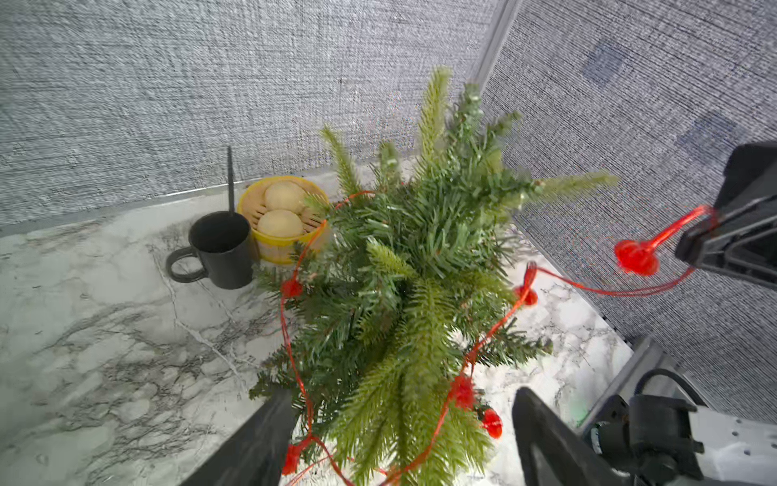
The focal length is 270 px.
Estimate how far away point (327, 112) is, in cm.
62.2
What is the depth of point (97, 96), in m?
0.41
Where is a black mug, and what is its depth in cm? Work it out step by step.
Position in the image: (219, 233)
Endpoints: (208, 277), (217, 212)
Size in pixels = √((217 - 208)² + (277 - 212)²) = 66 px
Actual size ≈ 9.6 cm
Distance = focal length × actual size / size in pixels = 270 × 9.6 / 66 = 39.3 cm
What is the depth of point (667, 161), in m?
0.52
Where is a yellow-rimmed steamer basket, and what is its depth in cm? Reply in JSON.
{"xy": [273, 247], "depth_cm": 46.8}
